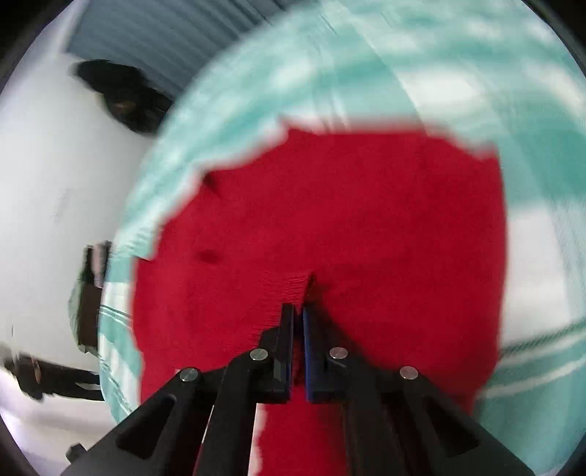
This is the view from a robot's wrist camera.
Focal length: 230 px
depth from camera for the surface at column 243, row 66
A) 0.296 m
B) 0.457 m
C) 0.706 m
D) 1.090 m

B) 0.457 m

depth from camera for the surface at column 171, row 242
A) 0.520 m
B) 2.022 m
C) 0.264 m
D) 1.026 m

C) 0.264 m

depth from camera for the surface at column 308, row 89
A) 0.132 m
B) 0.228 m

B) 0.228 m

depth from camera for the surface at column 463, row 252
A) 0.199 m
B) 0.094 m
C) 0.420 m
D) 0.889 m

B) 0.094 m

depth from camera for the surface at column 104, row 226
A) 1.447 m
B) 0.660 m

A) 1.447 m

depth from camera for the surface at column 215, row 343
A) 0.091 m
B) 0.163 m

B) 0.163 m

